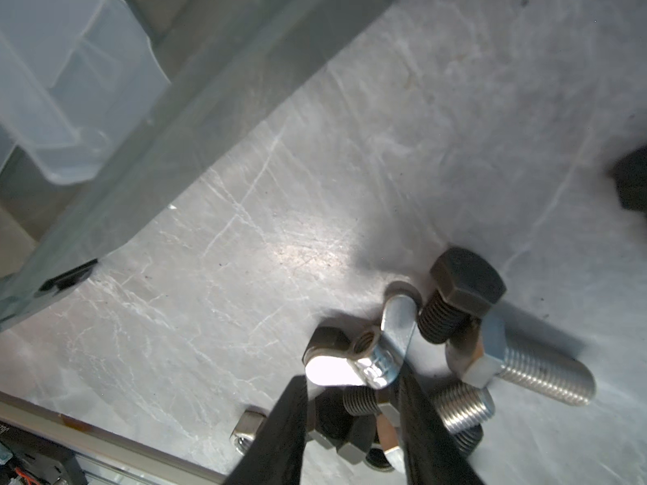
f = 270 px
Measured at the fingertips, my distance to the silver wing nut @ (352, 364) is 20 mm.
